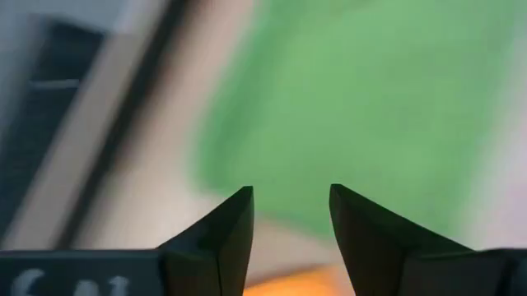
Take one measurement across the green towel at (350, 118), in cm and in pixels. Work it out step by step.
True size ≈ 20.9 cm
Edge pixels: (207, 118), (494, 118)
Size in pixels = 494 - 207 = 287 px
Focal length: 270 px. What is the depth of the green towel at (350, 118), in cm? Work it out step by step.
Depth = focal length * true size / size in pixels = 270 * 20.9 / 287 = 19.7 cm
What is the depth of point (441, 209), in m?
0.18
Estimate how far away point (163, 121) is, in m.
0.20
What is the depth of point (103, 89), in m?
0.21
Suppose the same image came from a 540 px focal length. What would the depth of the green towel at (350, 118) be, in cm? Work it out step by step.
Depth = focal length * true size / size in pixels = 540 * 20.9 / 287 = 39.3 cm
